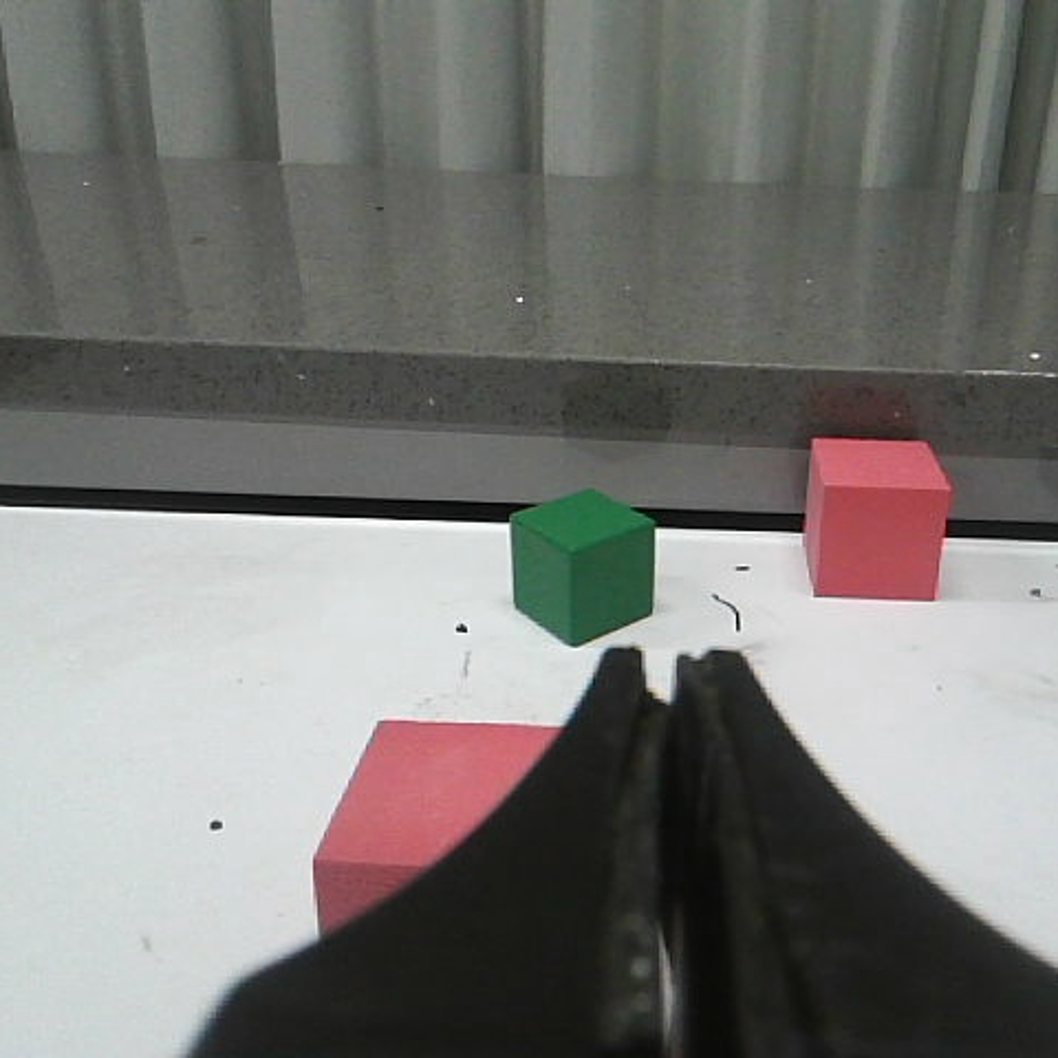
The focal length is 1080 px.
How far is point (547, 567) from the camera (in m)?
0.472
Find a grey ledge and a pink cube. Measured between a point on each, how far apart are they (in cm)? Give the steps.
Grey ledge: pixel (201, 325), depth ~ 58.1 cm
Pink cube: pixel (876, 494), depth ~ 50.1 cm
Offset in the image plane ~ 35.8 cm
Depth offset = 58.1 - 50.1 = 8.0 cm
Distance = sqrt(offset in the image plane**2 + depth offset**2) = sqrt(35.8**2 + 8.0**2) = 36.7 cm
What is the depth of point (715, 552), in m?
0.563
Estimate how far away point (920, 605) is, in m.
0.522
